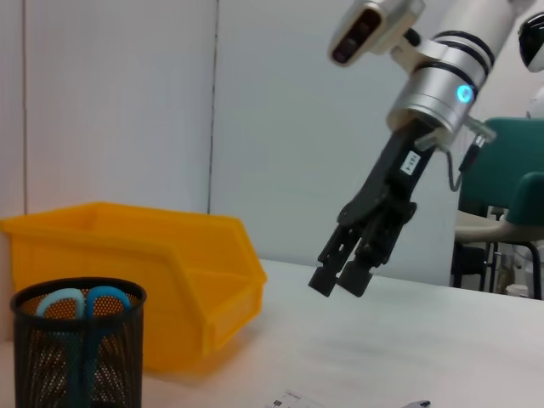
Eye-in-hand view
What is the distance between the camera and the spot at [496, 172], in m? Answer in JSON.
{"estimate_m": 1.683}

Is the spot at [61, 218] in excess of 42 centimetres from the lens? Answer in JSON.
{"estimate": true}

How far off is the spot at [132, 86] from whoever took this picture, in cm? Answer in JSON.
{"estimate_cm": 65.3}

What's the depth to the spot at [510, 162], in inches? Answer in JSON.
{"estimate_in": 64.7}

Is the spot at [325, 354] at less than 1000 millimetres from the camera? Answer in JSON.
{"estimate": true}

